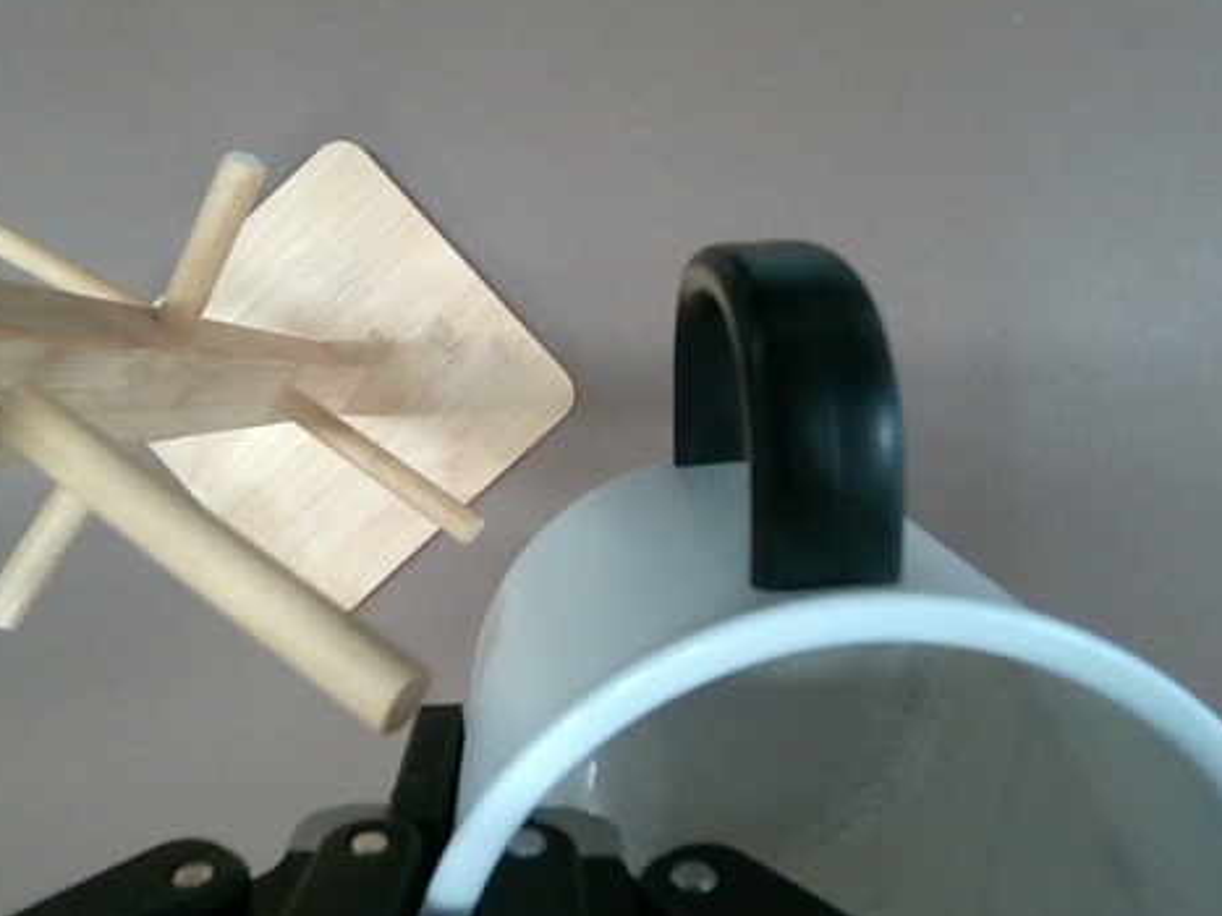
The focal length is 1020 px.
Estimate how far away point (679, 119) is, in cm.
45.7
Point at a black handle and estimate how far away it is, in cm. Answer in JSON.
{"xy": [788, 409], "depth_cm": 10.5}
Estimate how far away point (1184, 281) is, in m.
0.46
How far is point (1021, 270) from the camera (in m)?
0.46
